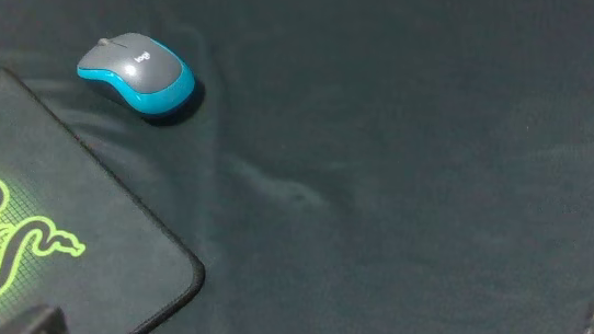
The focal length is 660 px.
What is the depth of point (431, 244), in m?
0.41
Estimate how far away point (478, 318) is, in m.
0.38
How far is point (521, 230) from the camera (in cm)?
41.5
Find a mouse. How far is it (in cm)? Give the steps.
Pixel: (137, 71)
Edge pixels: (95, 45), (184, 103)
Span in pixels = sqrt((184 - 95)^2 + (103 - 45)^2) = 106 px
Real span: about 8.1 cm
Depth = focal length * real span / span in pixels = 660 * 8.1 / 106 = 50.4 cm
